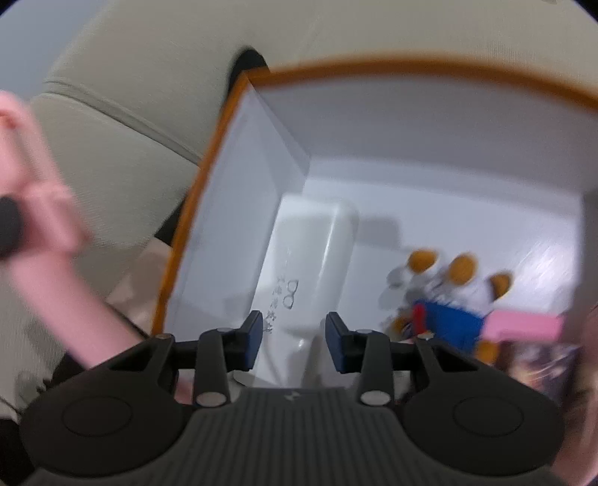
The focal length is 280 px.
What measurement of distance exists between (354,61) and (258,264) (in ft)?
0.536

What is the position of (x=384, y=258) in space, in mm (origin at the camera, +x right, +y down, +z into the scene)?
(66, 5, 201)

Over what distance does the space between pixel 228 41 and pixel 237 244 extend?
29.6 cm

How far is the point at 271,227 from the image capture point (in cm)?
23.1

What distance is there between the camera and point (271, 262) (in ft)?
0.687

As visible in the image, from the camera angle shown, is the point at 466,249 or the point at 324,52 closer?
the point at 466,249

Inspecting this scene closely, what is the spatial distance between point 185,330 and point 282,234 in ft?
0.327

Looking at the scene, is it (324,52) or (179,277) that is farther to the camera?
(324,52)

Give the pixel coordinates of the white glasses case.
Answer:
(314, 269)

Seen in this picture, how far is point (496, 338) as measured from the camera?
0.133 meters

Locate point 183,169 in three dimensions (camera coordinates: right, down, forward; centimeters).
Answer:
(-13.5, -10.1, 30.8)

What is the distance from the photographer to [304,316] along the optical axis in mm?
188

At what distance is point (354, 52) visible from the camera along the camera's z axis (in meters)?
0.285

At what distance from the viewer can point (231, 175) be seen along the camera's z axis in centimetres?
18.0

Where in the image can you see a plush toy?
(452, 310)

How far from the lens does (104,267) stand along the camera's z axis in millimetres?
264

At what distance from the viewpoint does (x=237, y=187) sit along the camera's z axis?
188 millimetres

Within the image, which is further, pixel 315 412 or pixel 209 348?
pixel 209 348

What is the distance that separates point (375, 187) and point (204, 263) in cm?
14.3
